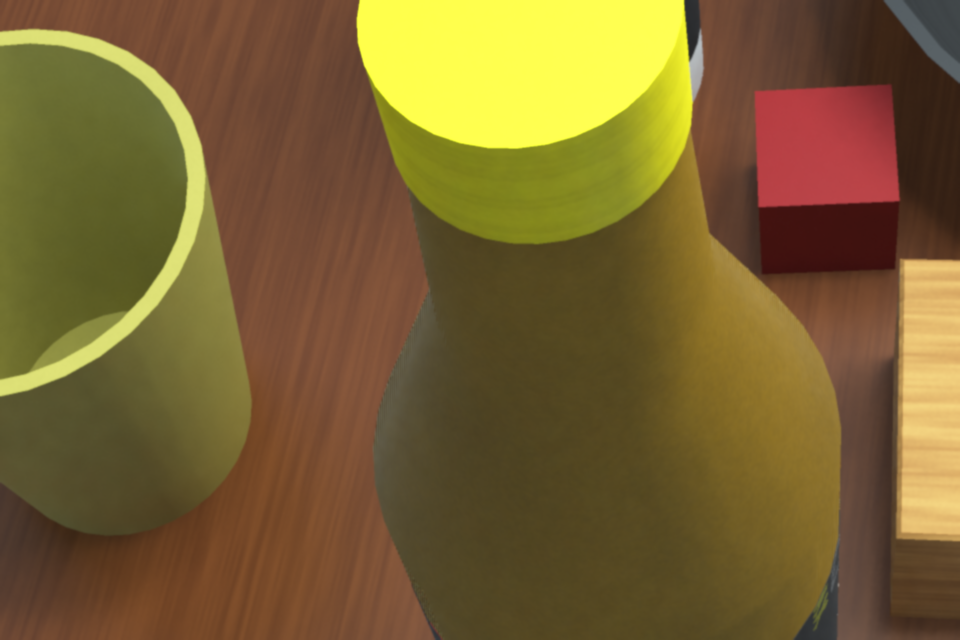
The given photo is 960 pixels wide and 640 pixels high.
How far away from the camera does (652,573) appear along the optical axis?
0.261m

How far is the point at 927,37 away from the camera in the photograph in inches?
16.39

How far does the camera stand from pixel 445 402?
0.833ft

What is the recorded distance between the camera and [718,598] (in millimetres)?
267

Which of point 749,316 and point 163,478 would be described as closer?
point 749,316

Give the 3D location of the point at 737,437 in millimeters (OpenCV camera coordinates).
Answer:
(30, 13, 255)

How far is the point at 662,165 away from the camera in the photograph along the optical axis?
0.210 meters

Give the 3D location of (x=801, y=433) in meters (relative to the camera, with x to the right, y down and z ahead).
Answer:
(0.039, 0.014, 0.268)

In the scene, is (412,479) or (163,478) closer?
(412,479)

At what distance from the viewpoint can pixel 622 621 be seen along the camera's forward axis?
10.46 inches

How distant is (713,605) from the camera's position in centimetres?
26.7

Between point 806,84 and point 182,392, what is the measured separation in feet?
0.507

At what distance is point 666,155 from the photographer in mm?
210

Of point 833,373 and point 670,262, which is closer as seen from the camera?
point 670,262

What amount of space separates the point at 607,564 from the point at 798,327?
44 mm

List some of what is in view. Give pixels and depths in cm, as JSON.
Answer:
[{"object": "cube", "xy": [827, 179], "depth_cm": 42.7}]

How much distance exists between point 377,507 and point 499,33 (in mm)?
243

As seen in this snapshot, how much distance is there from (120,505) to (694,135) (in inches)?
5.60
